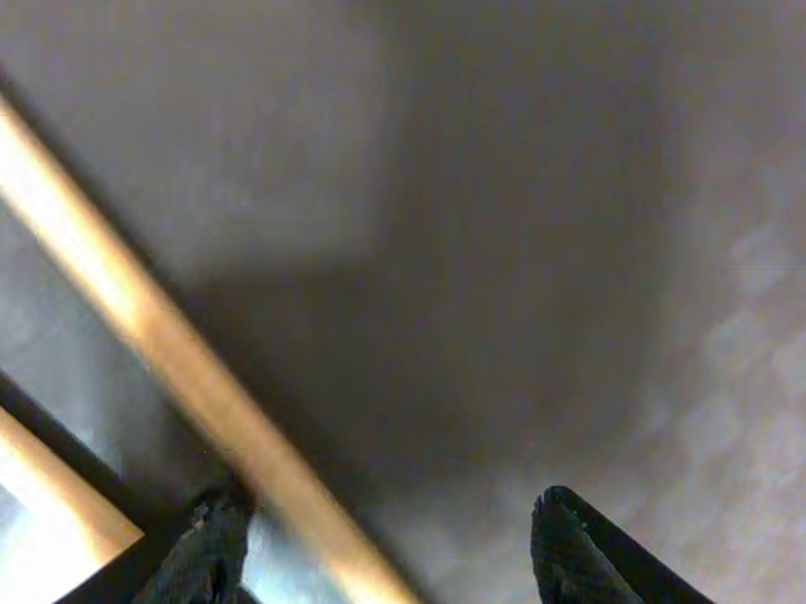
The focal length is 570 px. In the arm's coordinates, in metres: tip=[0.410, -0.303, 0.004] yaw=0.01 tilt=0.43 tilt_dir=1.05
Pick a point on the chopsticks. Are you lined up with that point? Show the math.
Chopsticks: at (111, 280)
Spot straight below the gripper: (362, 498)
Gap right in the image ≈ -0.042 m
Gap up in the image ≈ 0.038 m
Image right, in the arm's axes = (cos(yaw), sin(yaw)) = (cos(0.01), sin(0.01)) = (1.000, 0.010)
Image up, in the arm's axes = (-sin(yaw), cos(yaw)) = (-0.010, 1.000)
Move = gap right × image right + gap up × image up = -0.042 × (1.000, 0.010) + 0.038 × (-0.010, 1.000) = (-0.042, 0.038) m
Goal = tip + move = (0.410, -0.303) + (-0.042, 0.038) = (0.368, -0.265) m
Distance to move = √((-0.042)² + 0.038²) = 0.057 m
Lined up (within 0.02 m)? 0.057 ≥ 0.02, so no
